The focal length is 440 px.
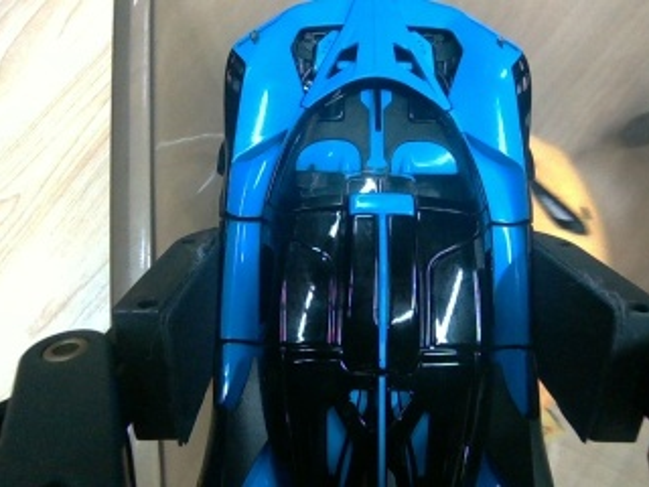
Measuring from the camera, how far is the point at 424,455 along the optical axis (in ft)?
0.25

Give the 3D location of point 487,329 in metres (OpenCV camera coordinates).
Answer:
(0.030, 0.016, 0.081)

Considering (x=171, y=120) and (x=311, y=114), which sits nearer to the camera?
(x=311, y=114)

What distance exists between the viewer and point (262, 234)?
3.42 inches

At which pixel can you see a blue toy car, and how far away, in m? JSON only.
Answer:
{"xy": [376, 234], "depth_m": 0.081}

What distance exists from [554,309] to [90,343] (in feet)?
0.26

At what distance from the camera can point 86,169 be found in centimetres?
24.1

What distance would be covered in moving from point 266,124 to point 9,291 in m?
0.21

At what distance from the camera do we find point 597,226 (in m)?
0.23

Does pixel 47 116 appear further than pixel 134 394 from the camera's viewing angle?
Yes

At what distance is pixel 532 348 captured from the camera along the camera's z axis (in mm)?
85

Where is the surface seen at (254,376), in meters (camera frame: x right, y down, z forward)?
(-0.013, 0.025, 0.082)

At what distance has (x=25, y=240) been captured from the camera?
0.769ft

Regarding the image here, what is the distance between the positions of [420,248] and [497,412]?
0.108ft

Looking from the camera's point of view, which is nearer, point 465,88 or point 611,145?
point 465,88

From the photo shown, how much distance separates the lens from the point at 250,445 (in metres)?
0.08

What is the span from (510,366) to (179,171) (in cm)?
20.8

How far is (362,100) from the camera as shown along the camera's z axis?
90 millimetres
